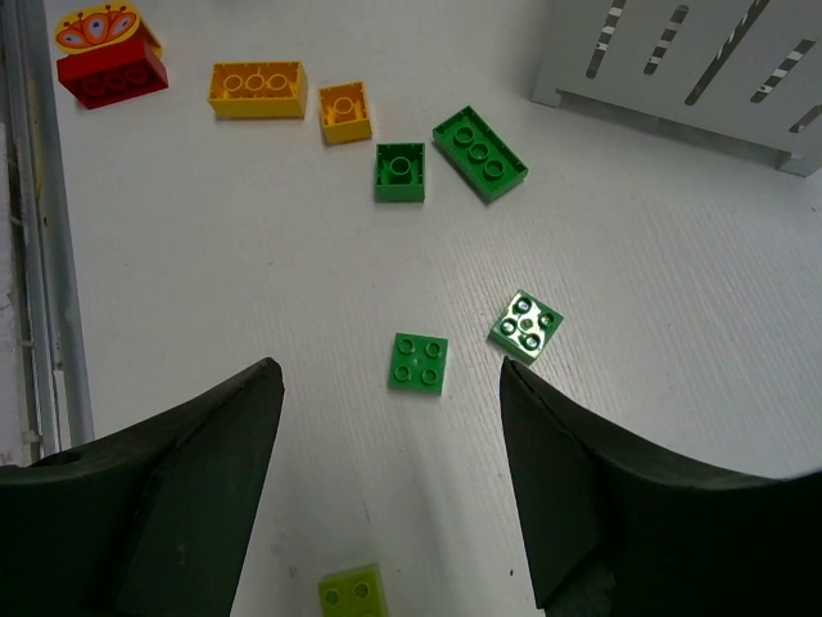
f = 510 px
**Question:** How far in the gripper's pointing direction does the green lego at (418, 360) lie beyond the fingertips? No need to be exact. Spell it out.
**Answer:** eighty-five millimetres

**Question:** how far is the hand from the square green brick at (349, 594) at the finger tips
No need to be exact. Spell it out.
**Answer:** one hundred eighty-four millimetres

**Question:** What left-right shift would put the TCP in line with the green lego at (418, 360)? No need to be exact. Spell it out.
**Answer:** ten millimetres right

